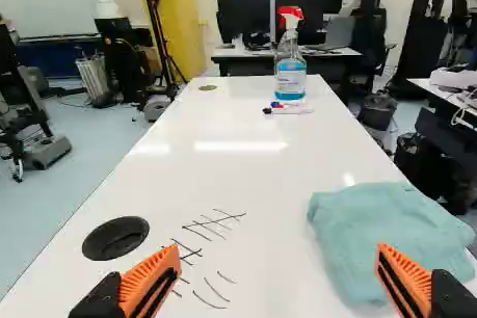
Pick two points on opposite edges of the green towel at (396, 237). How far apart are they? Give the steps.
Physical size ≈ 19.0 cm
Edge pixels: (322, 253), (465, 223)
Apparent size = √((465 − 322)² + (253 − 223)²) = 146 px
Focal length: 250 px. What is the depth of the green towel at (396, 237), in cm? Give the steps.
Distance = focal length × physical size / apparent size = 250 × 19.0 / 146 = 32.5 cm
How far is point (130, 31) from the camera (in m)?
2.77
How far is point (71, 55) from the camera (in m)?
3.85
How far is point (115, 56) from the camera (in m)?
2.91
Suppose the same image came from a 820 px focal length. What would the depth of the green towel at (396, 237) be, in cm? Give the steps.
Distance = focal length × physical size / apparent size = 820 × 19.0 / 146 = 106.7 cm
